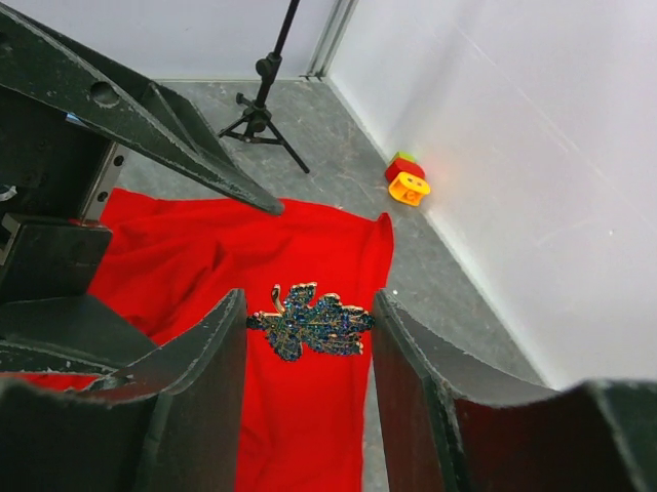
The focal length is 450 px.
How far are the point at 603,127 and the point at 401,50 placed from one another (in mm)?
361

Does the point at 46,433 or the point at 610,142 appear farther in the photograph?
the point at 610,142

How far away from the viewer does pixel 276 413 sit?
45.2cm

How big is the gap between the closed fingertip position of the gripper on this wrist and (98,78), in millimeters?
105

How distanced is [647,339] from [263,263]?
48.2cm

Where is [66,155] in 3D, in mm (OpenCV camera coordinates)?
(-115, -40, 190)

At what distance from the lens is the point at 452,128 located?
28.31 inches

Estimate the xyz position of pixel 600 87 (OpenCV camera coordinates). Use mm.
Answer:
(328, -192, 542)

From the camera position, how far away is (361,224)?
0.674 m

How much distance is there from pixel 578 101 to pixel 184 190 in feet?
1.706

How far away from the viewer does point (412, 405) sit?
8.8cm

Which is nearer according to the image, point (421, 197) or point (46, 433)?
point (46, 433)

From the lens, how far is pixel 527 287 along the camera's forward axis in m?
0.664

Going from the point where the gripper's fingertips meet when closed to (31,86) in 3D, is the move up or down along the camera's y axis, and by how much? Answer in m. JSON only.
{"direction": "up", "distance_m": 0.069}

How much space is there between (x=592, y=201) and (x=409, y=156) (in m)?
0.314

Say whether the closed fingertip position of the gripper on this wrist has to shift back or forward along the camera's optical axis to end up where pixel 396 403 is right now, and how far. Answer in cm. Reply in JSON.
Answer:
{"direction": "back", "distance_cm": 4.5}

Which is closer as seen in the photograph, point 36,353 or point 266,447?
point 36,353

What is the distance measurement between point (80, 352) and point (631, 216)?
1.956ft

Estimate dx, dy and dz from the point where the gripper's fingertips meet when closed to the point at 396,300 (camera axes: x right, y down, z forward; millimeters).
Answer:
(101, 59, 472)

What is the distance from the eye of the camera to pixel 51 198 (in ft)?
0.654

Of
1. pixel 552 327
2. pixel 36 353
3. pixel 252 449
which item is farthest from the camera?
pixel 552 327

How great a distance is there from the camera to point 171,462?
0.065m

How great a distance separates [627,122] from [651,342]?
0.879ft

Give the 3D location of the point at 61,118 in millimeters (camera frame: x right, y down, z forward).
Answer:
(-108, -52, 175)

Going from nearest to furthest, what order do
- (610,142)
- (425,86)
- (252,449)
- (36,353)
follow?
(36,353) < (252,449) < (610,142) < (425,86)

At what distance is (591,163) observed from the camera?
0.566 meters

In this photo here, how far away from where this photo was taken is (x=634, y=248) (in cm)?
54.5
